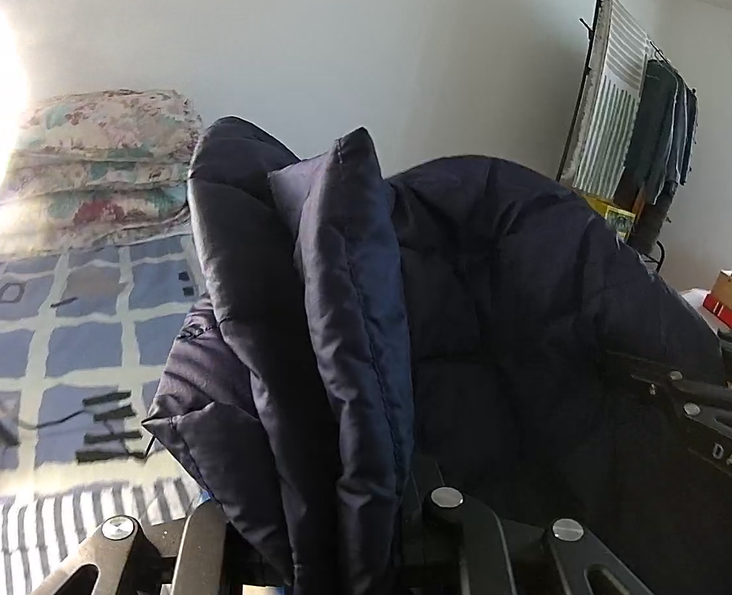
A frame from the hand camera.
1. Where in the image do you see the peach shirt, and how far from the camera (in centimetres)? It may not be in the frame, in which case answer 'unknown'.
unknown
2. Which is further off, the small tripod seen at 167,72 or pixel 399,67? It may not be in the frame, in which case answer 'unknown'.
unknown
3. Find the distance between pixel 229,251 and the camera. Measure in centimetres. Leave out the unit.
9.5
